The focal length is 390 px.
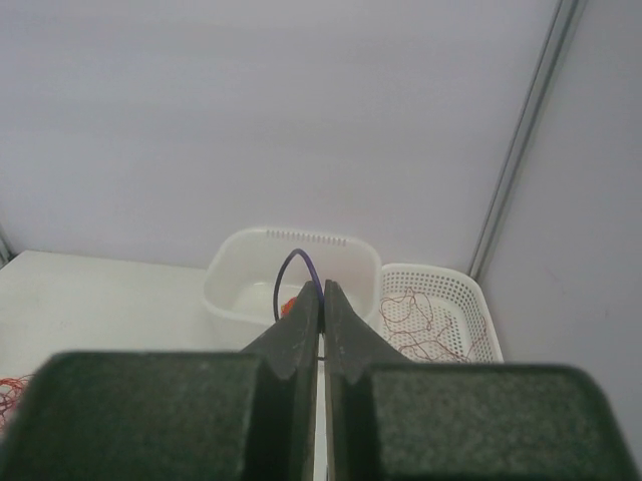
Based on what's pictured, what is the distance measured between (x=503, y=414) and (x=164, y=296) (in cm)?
97.8

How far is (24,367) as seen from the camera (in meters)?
0.747

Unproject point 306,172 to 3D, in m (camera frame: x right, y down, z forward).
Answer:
(-0.033, -0.152, 0.817)

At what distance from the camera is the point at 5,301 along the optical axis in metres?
0.889

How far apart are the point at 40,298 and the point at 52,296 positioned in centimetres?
2.4

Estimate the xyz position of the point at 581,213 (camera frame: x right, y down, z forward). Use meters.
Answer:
(0.356, -0.044, 0.533)

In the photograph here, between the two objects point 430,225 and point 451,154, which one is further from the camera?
point 430,225

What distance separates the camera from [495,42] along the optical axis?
25.30 inches

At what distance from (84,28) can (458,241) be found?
2.773 ft

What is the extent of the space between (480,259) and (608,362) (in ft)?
1.454

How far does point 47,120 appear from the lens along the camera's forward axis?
81.1 cm

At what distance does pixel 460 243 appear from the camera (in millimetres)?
877

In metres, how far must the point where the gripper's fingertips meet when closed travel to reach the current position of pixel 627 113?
0.512

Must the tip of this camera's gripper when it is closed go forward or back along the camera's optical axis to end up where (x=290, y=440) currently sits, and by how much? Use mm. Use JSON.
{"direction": "back", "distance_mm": 94}

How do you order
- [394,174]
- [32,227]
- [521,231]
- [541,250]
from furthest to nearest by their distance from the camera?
[32,227] → [394,174] → [521,231] → [541,250]

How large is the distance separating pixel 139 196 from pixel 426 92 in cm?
65.9

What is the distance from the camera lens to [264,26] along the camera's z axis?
0.665m

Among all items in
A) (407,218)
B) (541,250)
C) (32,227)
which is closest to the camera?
(541,250)

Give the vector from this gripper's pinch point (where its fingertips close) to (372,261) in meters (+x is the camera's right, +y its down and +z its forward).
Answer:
(0.108, 0.015, 0.684)

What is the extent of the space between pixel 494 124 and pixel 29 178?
1018 mm

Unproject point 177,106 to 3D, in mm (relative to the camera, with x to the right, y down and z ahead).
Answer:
(-285, -273, 763)

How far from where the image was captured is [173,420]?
0.098 ft

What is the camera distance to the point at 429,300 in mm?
916

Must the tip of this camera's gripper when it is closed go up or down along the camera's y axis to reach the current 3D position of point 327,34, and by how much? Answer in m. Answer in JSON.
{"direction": "up", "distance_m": 0.377}

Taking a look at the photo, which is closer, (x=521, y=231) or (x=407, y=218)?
(x=521, y=231)

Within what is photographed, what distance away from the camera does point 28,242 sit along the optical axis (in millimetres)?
1021

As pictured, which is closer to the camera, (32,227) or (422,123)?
(422,123)
